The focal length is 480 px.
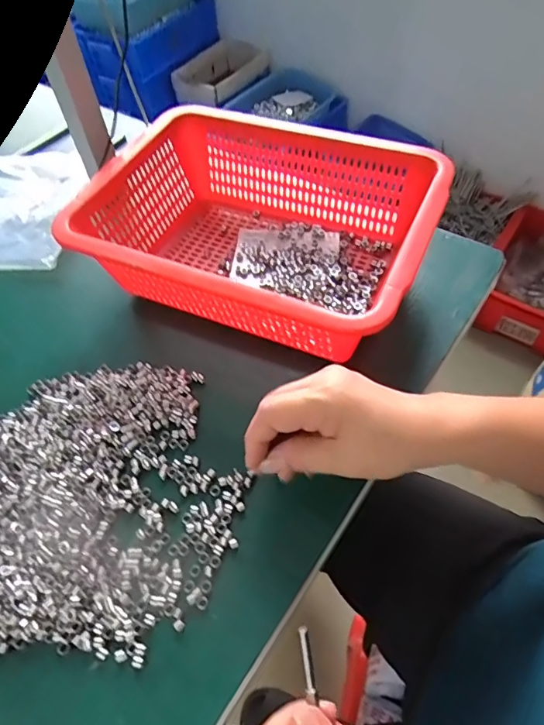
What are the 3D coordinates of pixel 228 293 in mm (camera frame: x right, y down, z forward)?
(-32, -51, 356)

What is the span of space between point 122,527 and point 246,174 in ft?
1.273

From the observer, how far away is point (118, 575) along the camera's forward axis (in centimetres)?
33.7

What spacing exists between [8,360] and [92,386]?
4.30 inches

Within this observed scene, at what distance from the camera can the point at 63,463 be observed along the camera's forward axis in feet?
1.257

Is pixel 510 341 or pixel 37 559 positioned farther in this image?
pixel 510 341

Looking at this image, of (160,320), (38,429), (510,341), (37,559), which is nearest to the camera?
(37,559)

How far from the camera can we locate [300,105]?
1.733 metres

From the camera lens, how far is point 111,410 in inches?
16.12

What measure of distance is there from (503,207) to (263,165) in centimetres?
131.3

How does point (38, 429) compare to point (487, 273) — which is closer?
point (38, 429)

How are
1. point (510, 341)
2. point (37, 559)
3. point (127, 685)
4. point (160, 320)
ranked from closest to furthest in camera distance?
point (127, 685) → point (37, 559) → point (160, 320) → point (510, 341)

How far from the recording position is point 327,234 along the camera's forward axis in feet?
1.724

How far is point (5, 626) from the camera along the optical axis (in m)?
0.319

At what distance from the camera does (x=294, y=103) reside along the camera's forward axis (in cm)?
173.3

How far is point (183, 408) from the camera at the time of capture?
1.341 ft

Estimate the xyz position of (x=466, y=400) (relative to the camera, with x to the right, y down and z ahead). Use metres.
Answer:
(0.133, 0.026, 0.332)

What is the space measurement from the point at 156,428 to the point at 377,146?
1.079 feet

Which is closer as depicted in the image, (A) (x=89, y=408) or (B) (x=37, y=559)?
(B) (x=37, y=559)

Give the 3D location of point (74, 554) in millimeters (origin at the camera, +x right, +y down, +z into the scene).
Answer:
(-140, 137, 343)

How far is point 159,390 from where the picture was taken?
0.420m

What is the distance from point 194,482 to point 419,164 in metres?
0.348

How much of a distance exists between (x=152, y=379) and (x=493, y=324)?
4.089 feet
